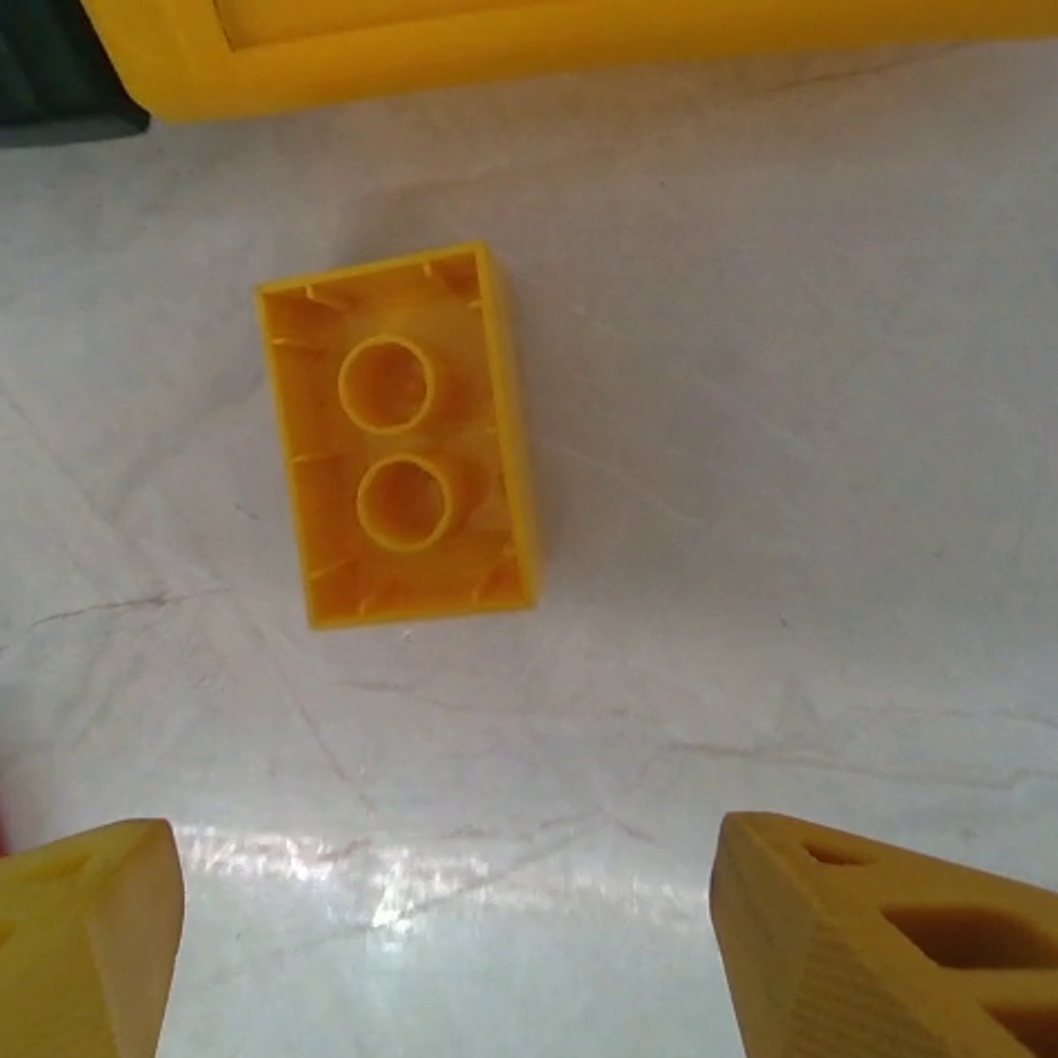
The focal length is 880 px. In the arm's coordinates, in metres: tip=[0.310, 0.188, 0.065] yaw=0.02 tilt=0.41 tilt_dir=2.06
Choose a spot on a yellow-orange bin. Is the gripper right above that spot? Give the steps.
Yellow-orange bin: at (619, 34)
Spot straight below the gripper: (503, 723)
Gap right in the image ≈ 0.018 m
Gap up in the image ≈ 0.090 m
Image right, in the arm's axes = (cos(yaw), sin(yaw)) = (cos(0.02), sin(0.02)) = (1.000, 0.020)
Image up, in the arm's axes = (-sin(yaw), cos(yaw)) = (-0.020, 1.000)
Move = gap right · image right + gap up · image up = 0.018 · (1.000, 0.020) + 0.090 · (-0.020, 1.000) = (0.016, 0.090) m
Goal = tip + move = (0.310, 0.188) + (0.016, 0.090) = (0.326, 0.278) m
Length of the move = √(0.016² + 0.090²) = 0.091 m
Lined up (within 0.02 m)? 0.091 ≥ 0.02, so no
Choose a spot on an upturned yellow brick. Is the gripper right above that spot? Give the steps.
Upturned yellow brick: at (396, 434)
Spot straight below the gripper: (503, 723)
Gap right in the image ≈ -0.011 m
Gap up in the image ≈ 0.046 m
Image right, in the arm's axes = (cos(yaw), sin(yaw)) = (cos(0.02), sin(0.02)) = (1.000, 0.020)
Image up, in the arm's axes = (-sin(yaw), cos(yaw)) = (-0.020, 1.000)
Move = gap right · image right + gap up · image up = -0.011 · (1.000, 0.020) + 0.046 · (-0.020, 1.000) = (-0.012, 0.046) m
Goal = tip + move = (0.310, 0.188) + (-0.012, 0.046) = (0.298, 0.234) m
Length of the move = √((-0.012)² + 0.046²) = 0.048 m
Lined up (within 0.02 m)? 0.048 ≥ 0.02, so no
